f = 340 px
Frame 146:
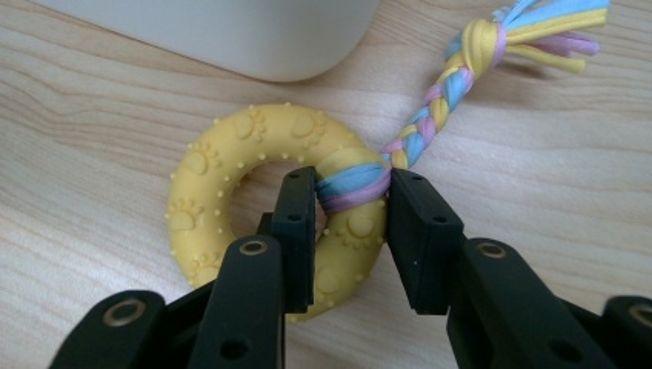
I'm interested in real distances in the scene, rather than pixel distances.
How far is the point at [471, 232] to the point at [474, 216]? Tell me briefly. approx 0.7 centimeters
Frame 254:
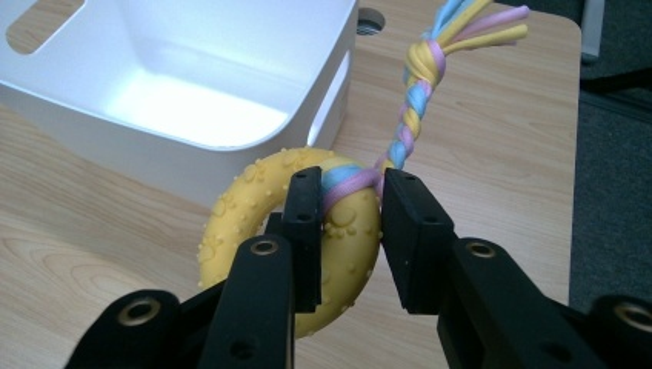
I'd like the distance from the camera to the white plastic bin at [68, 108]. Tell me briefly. Around 17.7 centimeters.
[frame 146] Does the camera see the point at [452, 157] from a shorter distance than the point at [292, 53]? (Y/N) N
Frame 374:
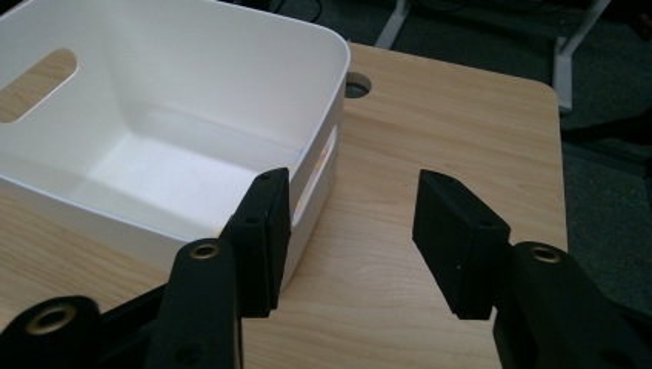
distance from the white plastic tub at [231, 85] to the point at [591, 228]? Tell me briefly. 123.3 centimeters
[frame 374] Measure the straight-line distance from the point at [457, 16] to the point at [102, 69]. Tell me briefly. Somewhere around 179.3 centimeters.
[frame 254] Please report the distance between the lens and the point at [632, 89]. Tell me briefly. Close to 121.4 centimeters.
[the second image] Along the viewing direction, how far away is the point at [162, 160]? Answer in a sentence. It's roughly 21.2 centimeters from the lens.
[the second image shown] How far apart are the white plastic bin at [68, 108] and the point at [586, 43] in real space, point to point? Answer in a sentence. It's about 165.3 centimeters.
